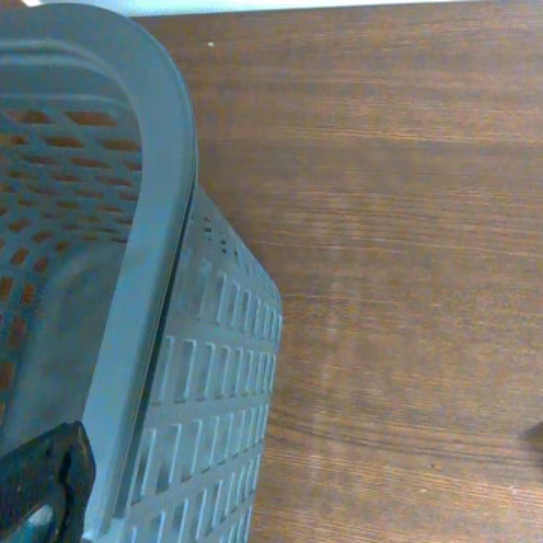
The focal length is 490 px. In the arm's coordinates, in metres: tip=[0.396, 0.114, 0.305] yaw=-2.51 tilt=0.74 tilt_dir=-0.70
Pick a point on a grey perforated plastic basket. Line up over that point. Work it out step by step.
Grey perforated plastic basket: pixel (68, 300)
Going straight down, the gripper lands at: (416, 412)
Error right in the picture ≈ -0.315 m
Error up in the picture ≈ 0.095 m
Picture right, in the arm's axes = (cos(yaw), sin(yaw)) = (cos(-2.51), sin(-2.51)) = (-0.807, -0.590)
Picture up, in the arm's axes = (-sin(yaw), cos(yaw)) = (0.590, -0.807)
Move = error right × picture right + error up × picture up = -0.315 × (-0.807, -0.590) + 0.095 × (0.590, -0.807) = (0.310, 0.109) m
New position = tip + move = (0.396, 0.114) + (0.310, 0.109) = (0.706, 0.223) m
Length of the move = √(0.310² + 0.109²) = 0.329 m
Lined up already (within 0.02 m)? 0.329 ≥ 0.02, so no
